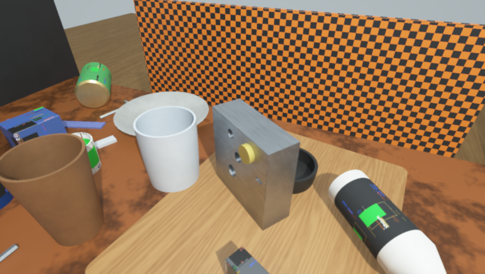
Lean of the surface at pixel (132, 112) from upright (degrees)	64
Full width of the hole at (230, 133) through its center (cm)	1.3
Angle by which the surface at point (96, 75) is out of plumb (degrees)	66
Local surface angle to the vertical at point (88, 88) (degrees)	0
